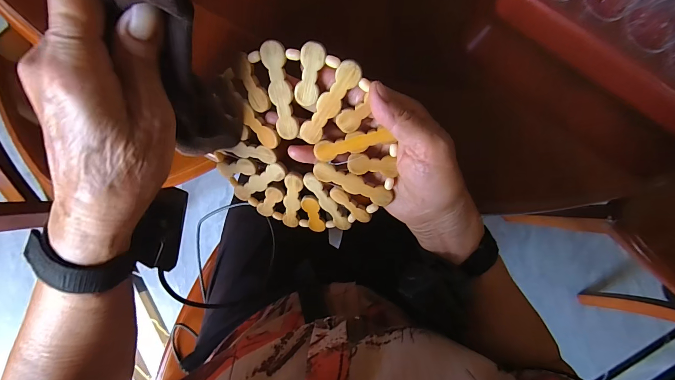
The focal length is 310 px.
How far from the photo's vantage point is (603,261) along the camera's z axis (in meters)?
1.058

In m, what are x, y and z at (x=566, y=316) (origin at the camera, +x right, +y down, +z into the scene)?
(0.781, 0.431, 1.058)

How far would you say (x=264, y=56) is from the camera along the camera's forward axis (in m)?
0.210

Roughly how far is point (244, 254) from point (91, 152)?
12.40 inches

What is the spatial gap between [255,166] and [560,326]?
1.223m

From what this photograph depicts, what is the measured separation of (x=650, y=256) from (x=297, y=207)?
2.564 ft

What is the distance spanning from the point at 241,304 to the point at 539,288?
0.973 meters

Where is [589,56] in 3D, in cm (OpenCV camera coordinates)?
(20.7, -11.0, 25.6)

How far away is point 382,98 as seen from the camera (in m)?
0.203

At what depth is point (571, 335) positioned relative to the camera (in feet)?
3.451

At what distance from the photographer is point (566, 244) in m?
1.061

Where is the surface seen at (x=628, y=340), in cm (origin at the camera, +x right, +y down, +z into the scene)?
(102.2, 52.7, 109.1)

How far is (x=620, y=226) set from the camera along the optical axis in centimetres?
64.3

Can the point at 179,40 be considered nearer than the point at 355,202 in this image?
Yes

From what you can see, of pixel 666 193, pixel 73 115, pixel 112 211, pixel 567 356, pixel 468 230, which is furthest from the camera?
pixel 567 356

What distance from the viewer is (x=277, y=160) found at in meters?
0.257

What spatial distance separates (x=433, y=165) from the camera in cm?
21.2

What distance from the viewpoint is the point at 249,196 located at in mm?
289

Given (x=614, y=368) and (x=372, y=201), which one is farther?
(x=614, y=368)

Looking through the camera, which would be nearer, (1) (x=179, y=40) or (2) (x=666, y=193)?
(1) (x=179, y=40)

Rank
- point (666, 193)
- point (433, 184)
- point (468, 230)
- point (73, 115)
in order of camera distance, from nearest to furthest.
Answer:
1. point (73, 115)
2. point (433, 184)
3. point (468, 230)
4. point (666, 193)

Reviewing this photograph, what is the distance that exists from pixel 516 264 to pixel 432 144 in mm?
966

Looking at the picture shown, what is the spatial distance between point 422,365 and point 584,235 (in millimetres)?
1151
